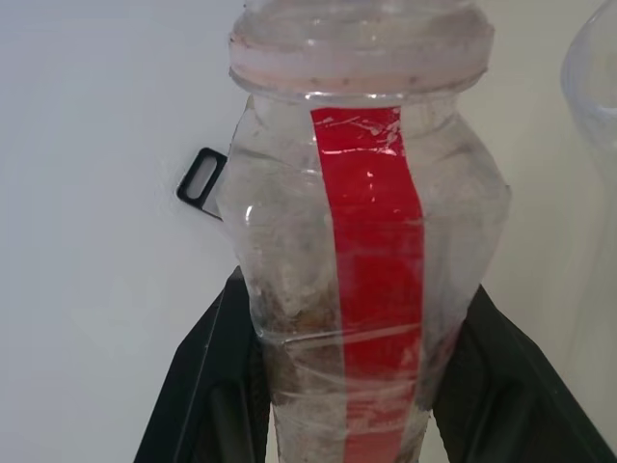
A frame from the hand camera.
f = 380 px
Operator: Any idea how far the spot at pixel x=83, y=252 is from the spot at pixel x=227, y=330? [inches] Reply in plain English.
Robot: The real-world distance between the spot at pixel x=83, y=252 and the spot at pixel x=227, y=330 is approximately 16.6 inches.
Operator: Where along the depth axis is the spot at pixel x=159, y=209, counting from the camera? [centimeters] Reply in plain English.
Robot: The z-distance from the camera to the spot at pixel x=159, y=209 is 46.1 centimeters.
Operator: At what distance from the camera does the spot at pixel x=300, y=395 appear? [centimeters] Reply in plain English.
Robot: The distance between the lens and the spot at pixel x=300, y=395 is 6.7 centimeters.
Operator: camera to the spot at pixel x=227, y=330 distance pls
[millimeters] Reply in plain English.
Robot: Measured from the camera, the spot at pixel x=227, y=330 is 67 millimeters away.
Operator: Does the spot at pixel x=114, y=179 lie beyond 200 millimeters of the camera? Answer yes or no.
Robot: yes
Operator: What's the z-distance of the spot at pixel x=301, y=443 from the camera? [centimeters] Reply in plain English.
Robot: In this image, the depth of the spot at pixel x=301, y=443 is roughly 7.3 centimeters.
